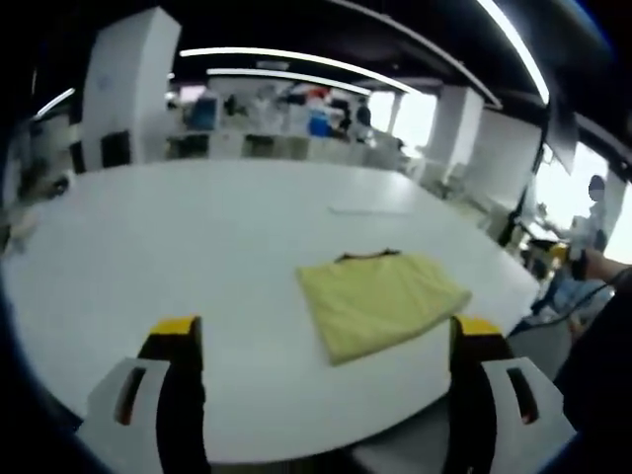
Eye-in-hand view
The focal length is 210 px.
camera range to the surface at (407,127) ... 473cm
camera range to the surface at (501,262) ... 60cm
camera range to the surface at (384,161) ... 245cm
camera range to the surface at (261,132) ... 217cm
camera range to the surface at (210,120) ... 181cm
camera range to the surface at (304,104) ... 542cm
